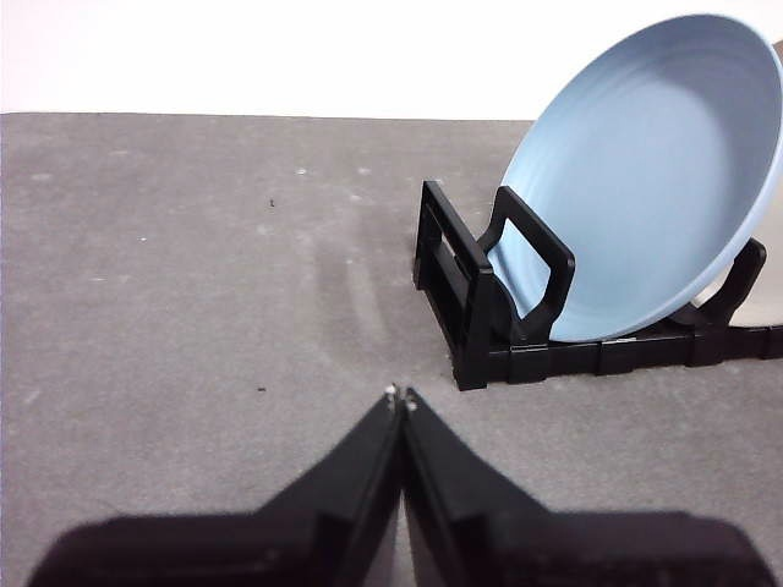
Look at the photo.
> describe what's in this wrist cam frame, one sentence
A light blue plate leans in a black rack on a grey surface, with another pale item partly visible behind it at the right edge and dark gripper fingers at the bottom.
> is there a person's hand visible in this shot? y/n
No, no hand in view.
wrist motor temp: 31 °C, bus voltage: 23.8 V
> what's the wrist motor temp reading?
31 °C
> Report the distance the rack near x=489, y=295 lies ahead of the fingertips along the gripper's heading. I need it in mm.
151 mm.
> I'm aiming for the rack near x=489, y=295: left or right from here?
Right.
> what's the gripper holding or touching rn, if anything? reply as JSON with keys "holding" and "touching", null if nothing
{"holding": null, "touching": null}
